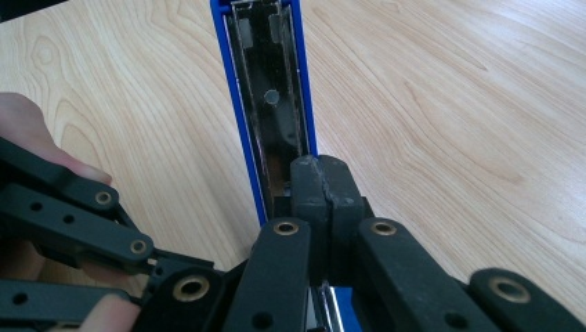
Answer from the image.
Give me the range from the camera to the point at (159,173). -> 19.1 cm
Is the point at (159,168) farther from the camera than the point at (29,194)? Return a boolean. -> true
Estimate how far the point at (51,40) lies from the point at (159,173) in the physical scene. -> 19.5 cm
